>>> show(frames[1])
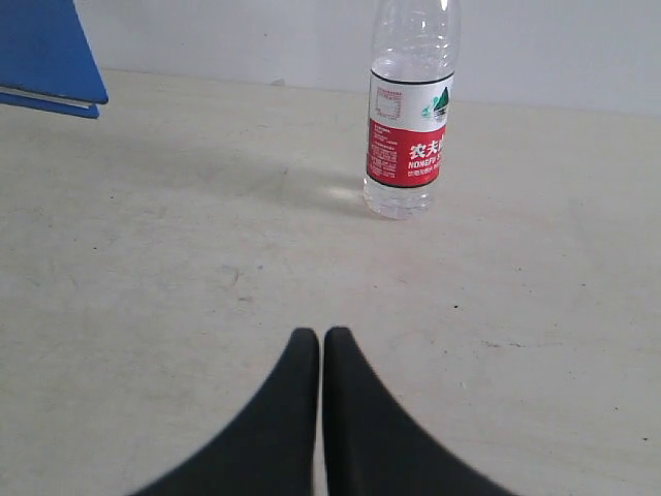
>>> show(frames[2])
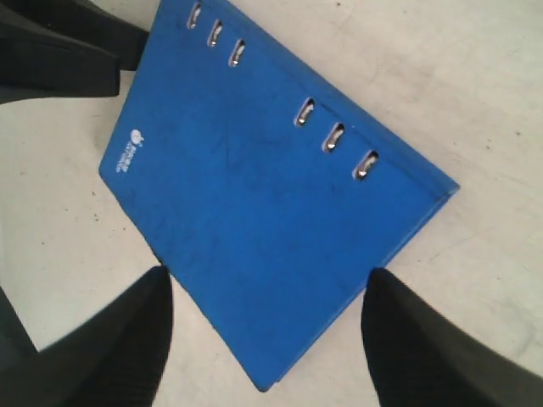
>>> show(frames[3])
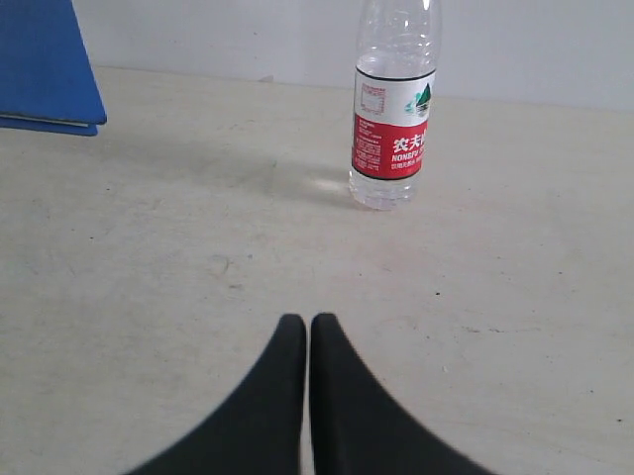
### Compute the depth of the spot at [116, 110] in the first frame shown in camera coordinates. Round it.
Approx. 0.62 metres.

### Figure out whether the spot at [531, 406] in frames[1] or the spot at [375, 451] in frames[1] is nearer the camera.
The spot at [375, 451] in frames[1].

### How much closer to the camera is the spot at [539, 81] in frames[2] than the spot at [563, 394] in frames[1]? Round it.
0.15 metres.

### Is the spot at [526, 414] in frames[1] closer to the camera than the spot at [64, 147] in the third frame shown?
Yep.

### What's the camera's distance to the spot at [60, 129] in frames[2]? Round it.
Approx. 0.36 metres.

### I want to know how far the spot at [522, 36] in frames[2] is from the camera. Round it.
Approx. 0.16 metres.

